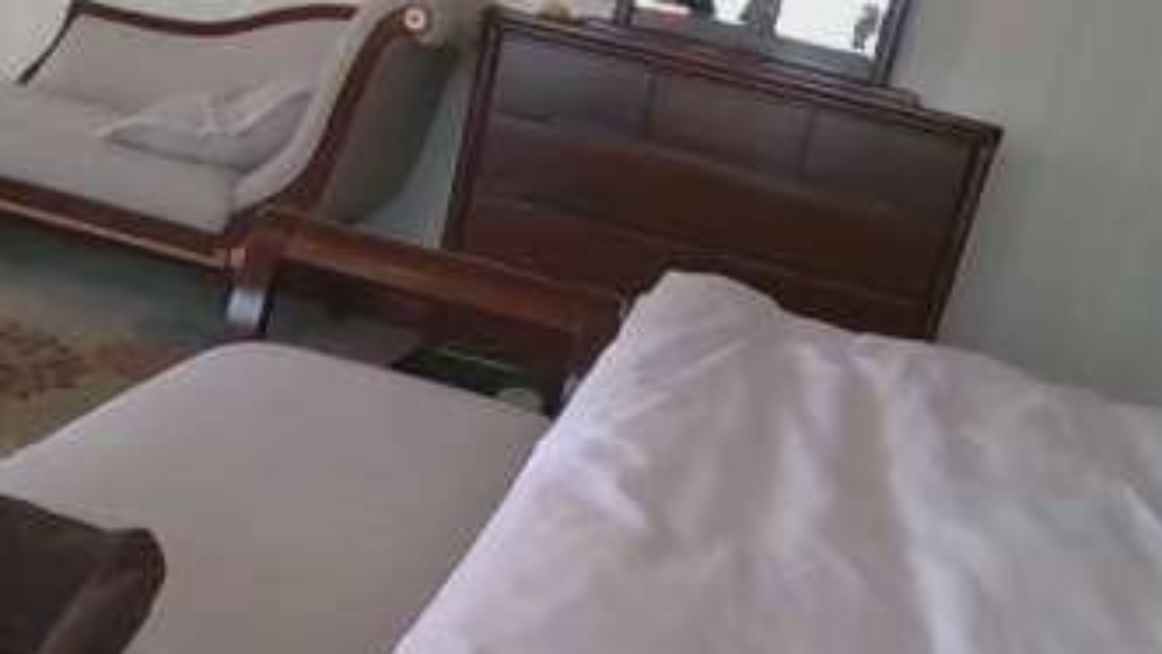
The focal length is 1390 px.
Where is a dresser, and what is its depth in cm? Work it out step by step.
Pixel: (628, 155)
Opposite edges: (468, 124), (964, 234)
Size in pixels = √((964 − 468)² + (234 − 124)²) = 508 px
Real size ≈ 112.4 cm
Depth = focal length × real size / size in pixels = 1390 × 112.4 / 508 = 307.6 cm
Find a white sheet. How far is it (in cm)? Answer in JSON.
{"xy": [799, 550], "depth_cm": 86.0}
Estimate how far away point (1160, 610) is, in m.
0.895
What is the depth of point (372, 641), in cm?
103.2
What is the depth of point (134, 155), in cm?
303.7
